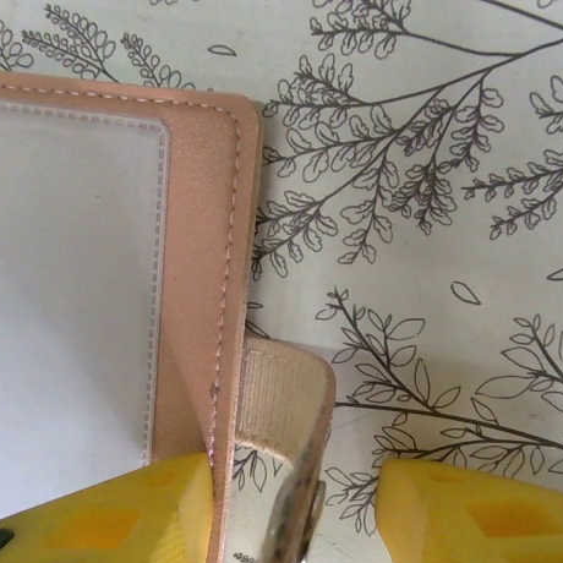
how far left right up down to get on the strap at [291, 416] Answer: Left: 0.2 centimeters, then up: 1.4 centimeters.
